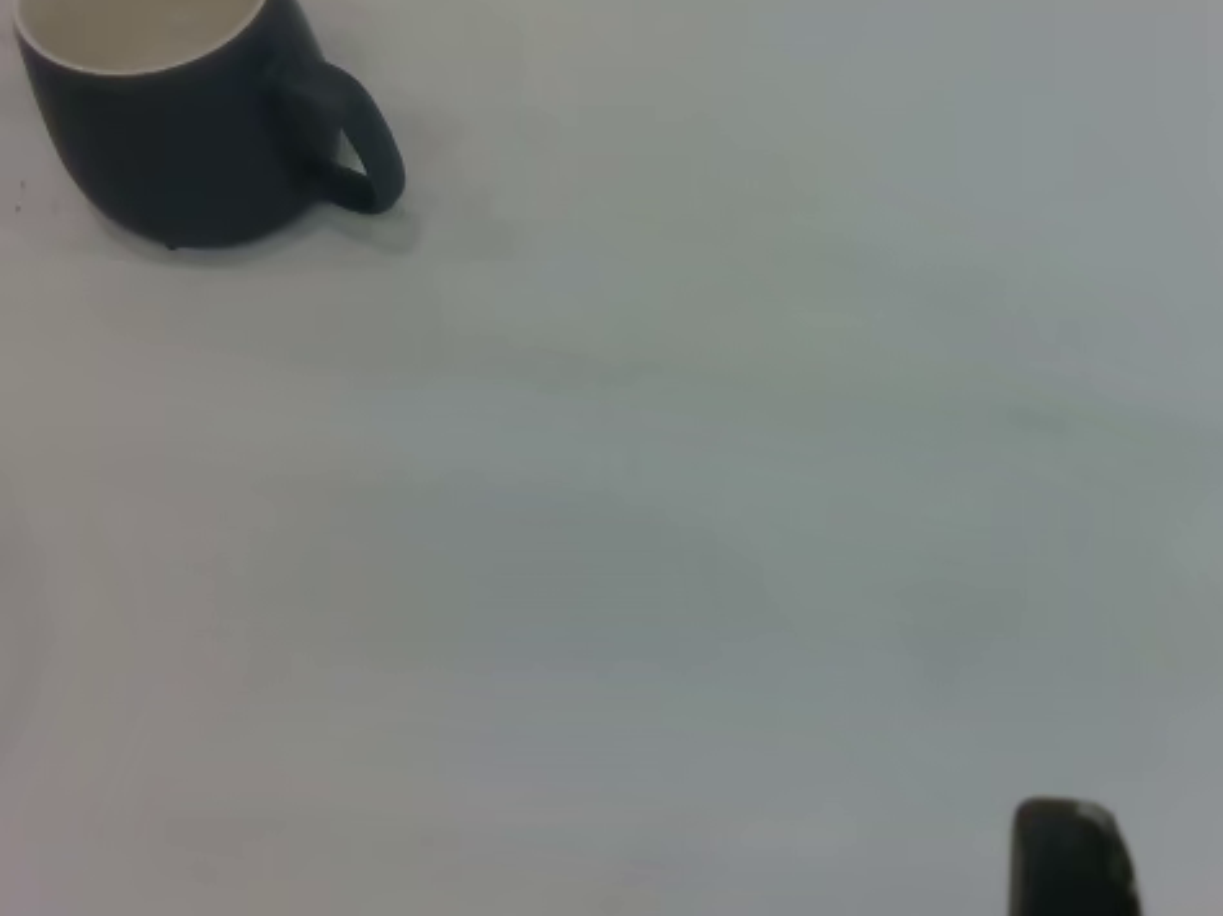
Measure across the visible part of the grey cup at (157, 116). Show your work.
Physical size ≈ 9.5 cm
Opposite edges: (73, 175), (302, 16)
Size in the image = √((302 − 73)² + (175 − 16)²) = 279 px
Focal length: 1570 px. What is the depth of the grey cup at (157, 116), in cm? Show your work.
Distance = focal length × physical size ÷ size in the image = 1570 × 9.5 ÷ 279 = 53.5 cm
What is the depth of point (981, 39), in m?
0.630
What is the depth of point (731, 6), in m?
0.633
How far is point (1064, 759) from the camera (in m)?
0.485
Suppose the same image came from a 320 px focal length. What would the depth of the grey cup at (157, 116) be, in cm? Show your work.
Distance = focal length × physical size ÷ size in the image = 320 × 9.5 ÷ 279 = 10.9 cm
